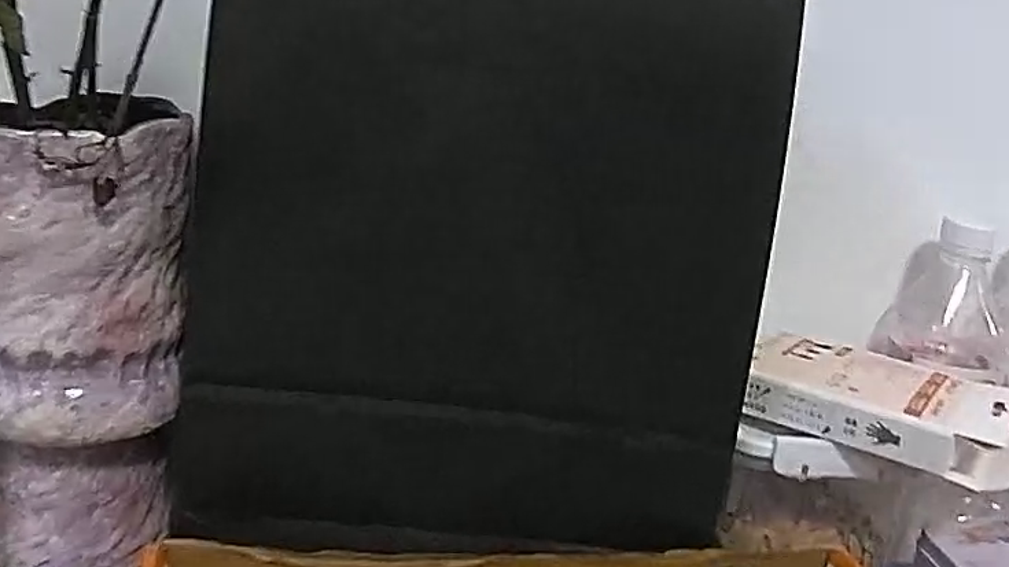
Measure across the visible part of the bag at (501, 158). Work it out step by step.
Actual size ≈ 24.7 cm
Opposite edges: (201, 125), (779, 189)
Apparent size = sqrt((779 - 201)^2 + (189 - 125)^2) = 582 px
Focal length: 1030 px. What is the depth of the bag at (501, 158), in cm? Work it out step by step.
Depth = focal length * actual size / apparent size = 1030 * 24.7 / 582 = 43.7 cm
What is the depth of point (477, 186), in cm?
42.6
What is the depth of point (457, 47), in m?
0.412
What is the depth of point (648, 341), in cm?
43.6
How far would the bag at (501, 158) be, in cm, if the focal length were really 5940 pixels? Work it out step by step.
Depth = focal length * actual size / apparent size = 5940 * 24.7 / 582 = 252.1 cm
